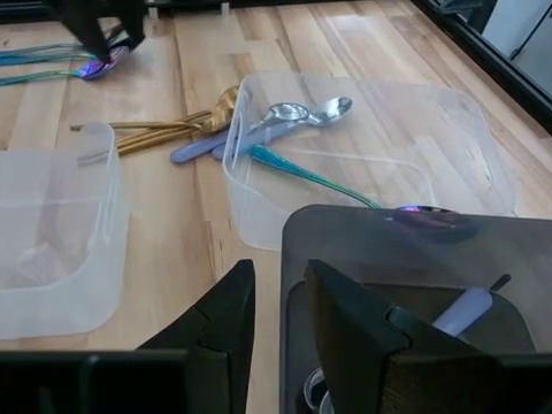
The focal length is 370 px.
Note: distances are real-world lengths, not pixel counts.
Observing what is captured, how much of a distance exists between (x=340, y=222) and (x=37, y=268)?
0.235 m

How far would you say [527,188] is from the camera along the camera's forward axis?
1.241 ft

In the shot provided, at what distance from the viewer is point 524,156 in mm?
408

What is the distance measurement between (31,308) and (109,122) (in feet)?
0.776

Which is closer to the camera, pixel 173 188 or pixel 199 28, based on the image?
pixel 173 188

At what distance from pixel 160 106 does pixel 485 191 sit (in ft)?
1.154

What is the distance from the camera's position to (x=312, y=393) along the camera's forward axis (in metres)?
0.237

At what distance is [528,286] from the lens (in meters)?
0.278

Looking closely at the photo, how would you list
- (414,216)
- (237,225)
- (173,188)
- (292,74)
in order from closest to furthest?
(414,216) → (237,225) → (173,188) → (292,74)

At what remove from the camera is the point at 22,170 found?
340 millimetres

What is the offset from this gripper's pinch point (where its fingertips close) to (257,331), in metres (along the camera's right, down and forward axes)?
(-0.017, 0.070, 0.154)

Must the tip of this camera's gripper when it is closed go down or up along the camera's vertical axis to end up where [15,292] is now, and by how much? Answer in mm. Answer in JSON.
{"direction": "down", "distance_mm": 28}

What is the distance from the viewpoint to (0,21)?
51.4 cm

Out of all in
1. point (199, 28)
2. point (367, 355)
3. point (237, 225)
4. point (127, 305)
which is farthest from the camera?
point (199, 28)

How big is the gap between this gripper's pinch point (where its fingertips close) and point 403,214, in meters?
0.156

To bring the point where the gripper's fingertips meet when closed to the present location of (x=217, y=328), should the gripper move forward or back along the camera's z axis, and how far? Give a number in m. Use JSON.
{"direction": "back", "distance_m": 0.044}

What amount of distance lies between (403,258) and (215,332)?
0.773ft

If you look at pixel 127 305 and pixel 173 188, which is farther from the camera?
pixel 173 188

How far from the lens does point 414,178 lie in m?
0.373

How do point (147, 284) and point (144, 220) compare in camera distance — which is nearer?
point (147, 284)

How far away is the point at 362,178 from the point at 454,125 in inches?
5.88

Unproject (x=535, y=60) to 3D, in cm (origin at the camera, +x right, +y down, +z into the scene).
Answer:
(152.6, -86.6, 228.4)

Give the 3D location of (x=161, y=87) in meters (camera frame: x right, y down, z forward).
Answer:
(-0.138, -0.143, 0.439)

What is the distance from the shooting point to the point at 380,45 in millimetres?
539

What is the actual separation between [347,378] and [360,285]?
0.068 feet

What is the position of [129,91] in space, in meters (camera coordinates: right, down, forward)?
(-0.175, -0.138, 0.431)

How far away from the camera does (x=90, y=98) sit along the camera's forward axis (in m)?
0.419
